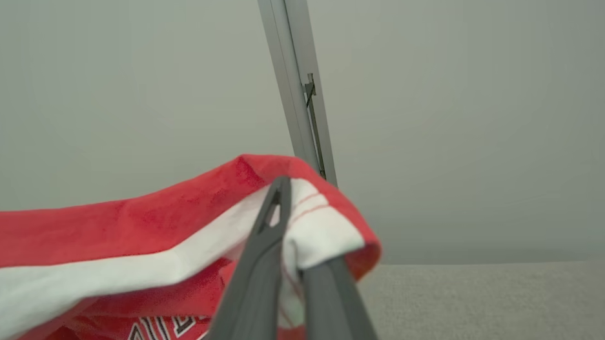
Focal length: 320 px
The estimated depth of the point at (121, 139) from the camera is 0.597 m.
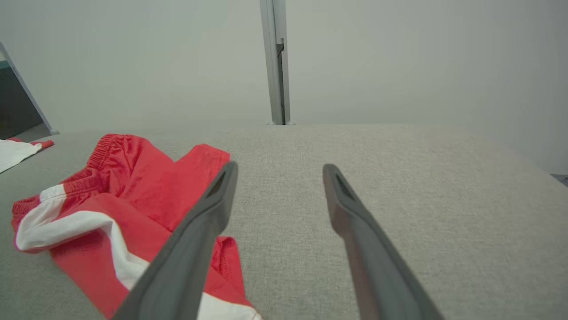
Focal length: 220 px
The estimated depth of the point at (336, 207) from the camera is 0.084 m.
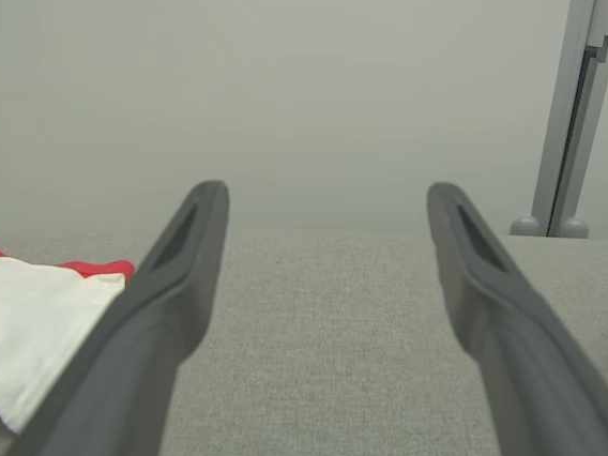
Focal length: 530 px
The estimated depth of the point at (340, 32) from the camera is 0.646 m.
